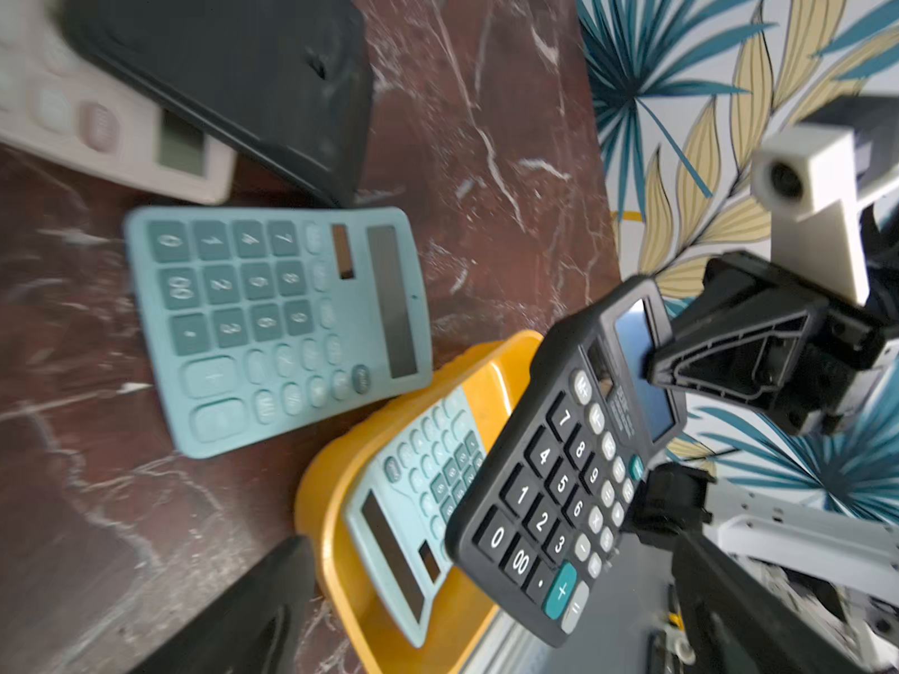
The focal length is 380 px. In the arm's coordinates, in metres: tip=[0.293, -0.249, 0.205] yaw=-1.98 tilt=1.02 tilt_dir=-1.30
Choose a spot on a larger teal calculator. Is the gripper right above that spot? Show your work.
Larger teal calculator: pixel (281, 327)
Where the gripper would land: (230, 455)
Gap right in the picture ≈ 0.013 m
Gap up in the picture ≈ 0.067 m
Picture right, in the arm's axes = (cos(yaw), sin(yaw)) = (cos(-1.98), sin(-1.98)) = (-0.398, -0.917)
Picture up, in the arm's axes = (-sin(yaw), cos(yaw)) = (0.917, -0.398)
Move = gap right × picture right + gap up × picture up = 0.013 × (-0.398, -0.917) + 0.067 × (0.917, -0.398) = (0.056, -0.039) m
Target = tip + move = (0.293, -0.249) + (0.056, -0.039) = (0.349, -0.288) m
Distance to move = √(0.056² + (-0.039)²) = 0.068 m
Lined up (within 0.02 m)? 0.068 ≥ 0.02, so no
